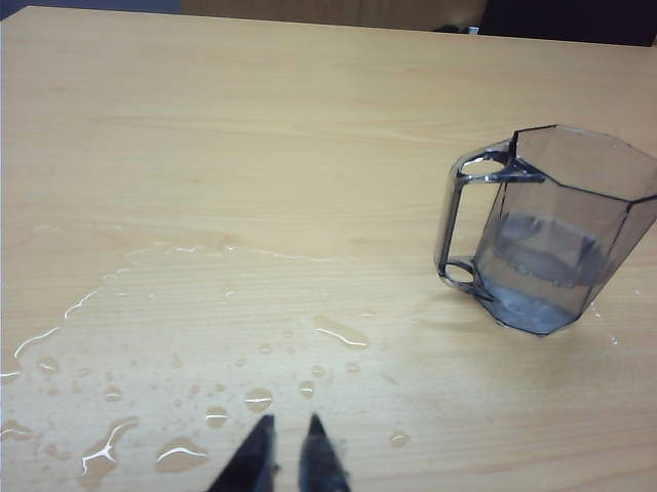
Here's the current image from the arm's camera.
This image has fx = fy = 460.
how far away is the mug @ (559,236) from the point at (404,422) 0.124 m.
